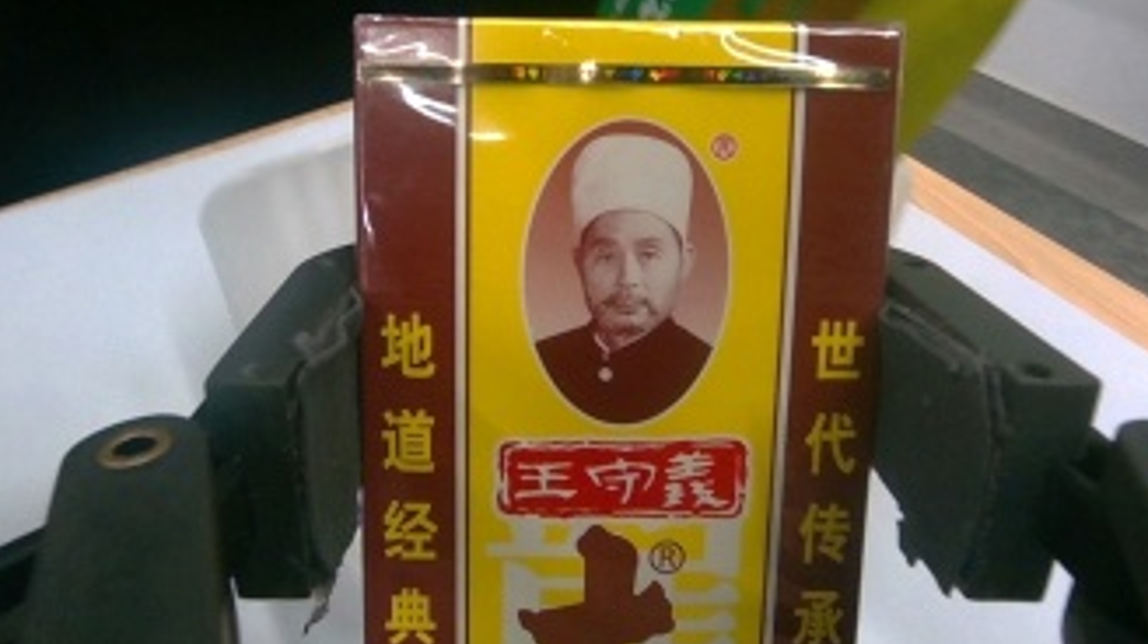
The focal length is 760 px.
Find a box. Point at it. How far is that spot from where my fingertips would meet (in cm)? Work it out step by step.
Where the fingertips would meet: pixel (600, 309), depth ≈ 11.2 cm
Box: pixel (628, 173), depth ≈ 8.3 cm
Forward = object depth − fingertip depth = 8.3 − 11.2 = -2.9 cm
Right of the fingertips ≈ 0.1 cm
Down from the fingertips ≈ -1.7 cm
Distance = √(forward² + right² + down²) = √((-2.9)² + 0.1² + (-1.7)²) = 3.4 cm
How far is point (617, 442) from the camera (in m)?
0.086
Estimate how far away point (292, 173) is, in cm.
28.6
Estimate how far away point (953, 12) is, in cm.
19.2
